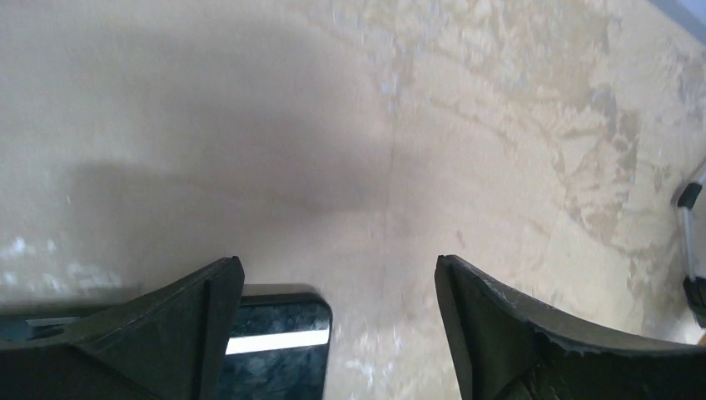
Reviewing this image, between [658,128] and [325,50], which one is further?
[658,128]

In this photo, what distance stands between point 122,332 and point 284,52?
118 mm

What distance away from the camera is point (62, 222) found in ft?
0.402

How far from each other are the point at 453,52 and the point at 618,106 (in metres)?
0.156

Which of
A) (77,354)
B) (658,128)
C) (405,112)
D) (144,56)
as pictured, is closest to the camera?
(77,354)

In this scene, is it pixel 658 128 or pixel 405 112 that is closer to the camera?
pixel 405 112

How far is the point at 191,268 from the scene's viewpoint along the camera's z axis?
0.471 ft

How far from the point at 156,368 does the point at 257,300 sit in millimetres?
70

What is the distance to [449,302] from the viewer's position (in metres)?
0.133

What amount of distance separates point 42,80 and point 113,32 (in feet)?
0.090

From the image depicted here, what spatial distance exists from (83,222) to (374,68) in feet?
0.435

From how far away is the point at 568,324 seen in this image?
0.255 feet

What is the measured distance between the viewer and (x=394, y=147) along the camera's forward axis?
0.583 feet

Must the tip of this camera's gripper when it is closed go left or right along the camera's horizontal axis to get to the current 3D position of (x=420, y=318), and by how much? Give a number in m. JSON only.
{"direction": "right", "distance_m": 0.043}

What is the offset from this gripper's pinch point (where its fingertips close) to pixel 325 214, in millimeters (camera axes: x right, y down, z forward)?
(-7, -20, 18)

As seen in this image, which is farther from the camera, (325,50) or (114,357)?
(325,50)

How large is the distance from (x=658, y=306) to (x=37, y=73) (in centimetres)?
46.0

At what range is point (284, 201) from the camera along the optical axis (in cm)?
15.6

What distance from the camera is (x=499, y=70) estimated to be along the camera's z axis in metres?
0.201

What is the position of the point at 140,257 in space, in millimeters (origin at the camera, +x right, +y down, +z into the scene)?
(-83, 21, 135)

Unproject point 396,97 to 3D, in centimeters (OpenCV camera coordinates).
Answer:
(1.9, -5.2, 17.4)

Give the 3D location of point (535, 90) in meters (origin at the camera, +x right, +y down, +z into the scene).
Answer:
(0.108, -0.069, 0.216)

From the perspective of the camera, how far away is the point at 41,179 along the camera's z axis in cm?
11.9

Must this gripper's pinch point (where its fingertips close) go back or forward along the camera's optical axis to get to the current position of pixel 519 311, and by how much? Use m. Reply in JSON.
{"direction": "back", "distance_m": 0.061}

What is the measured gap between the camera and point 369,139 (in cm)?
17.1

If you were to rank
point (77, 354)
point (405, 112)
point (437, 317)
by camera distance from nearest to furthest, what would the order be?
point (77, 354) < point (405, 112) < point (437, 317)

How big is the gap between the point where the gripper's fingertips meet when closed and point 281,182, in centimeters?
4.3
